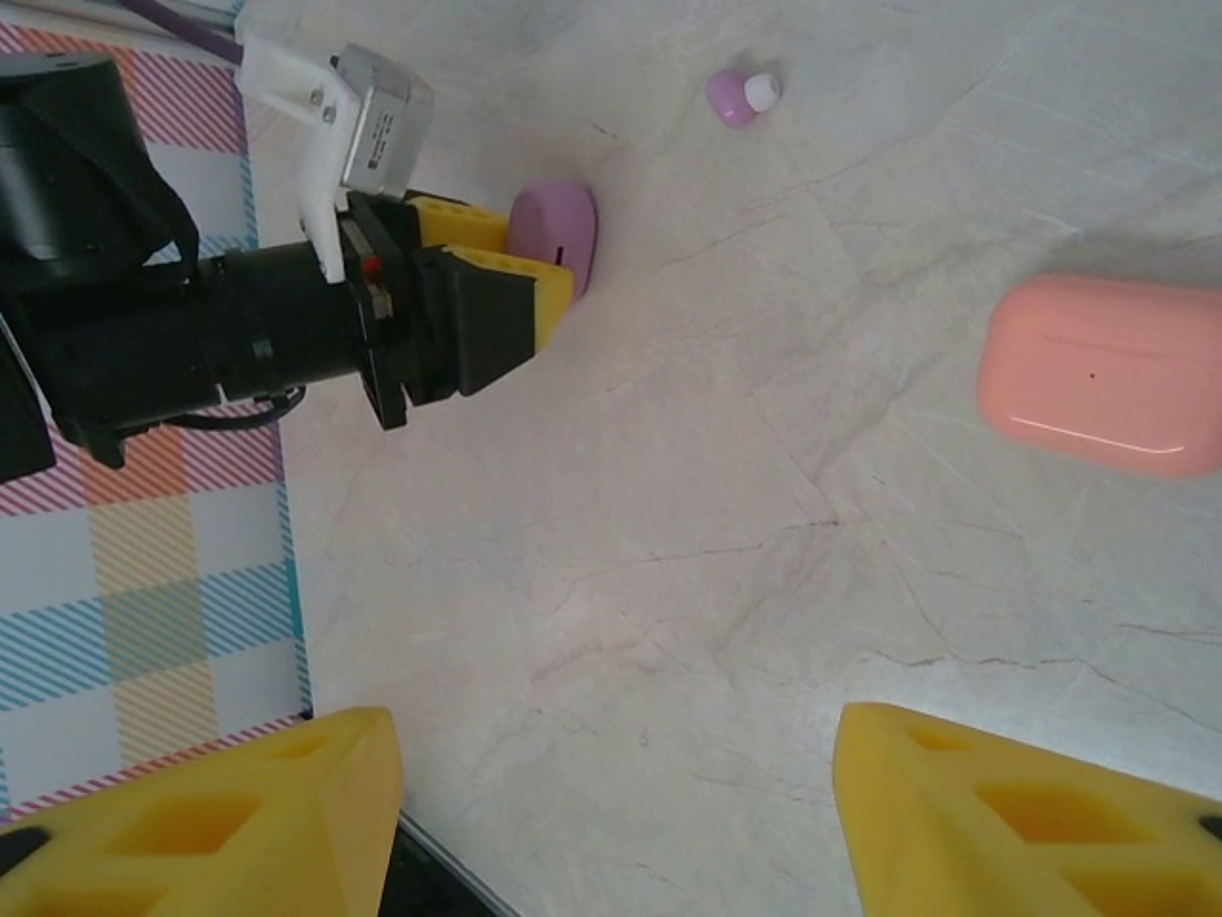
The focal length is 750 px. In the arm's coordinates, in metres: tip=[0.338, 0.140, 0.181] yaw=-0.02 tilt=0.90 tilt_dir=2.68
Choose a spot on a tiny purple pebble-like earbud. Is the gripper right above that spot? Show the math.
Tiny purple pebble-like earbud: pixel (739, 96)
Where the gripper would land: (1080, 535)
Error right in the image ≈ -0.107 m
Error up in the image ≈ 0.141 m
Image right, in the arm's axes = (cos(yaw), sin(yaw)) = (cos(-0.02), sin(-0.02)) = (1.000, -0.020)
Image up, in the arm's axes = (-sin(yaw), cos(yaw)) = (0.020, 1.000)
Move = error right × image right + error up × image up = -0.107 × (1.000, -0.020) + 0.141 × (0.020, 1.000) = (-0.104, 0.143) m
Target = tip + move = (0.338, 0.140) + (-0.104, 0.143) = (0.234, 0.283) m
Length of the move = √((-0.104)² + 0.143²) = 0.177 m
Lined up (within 0.02 m)? 0.177 ≥ 0.02, so no
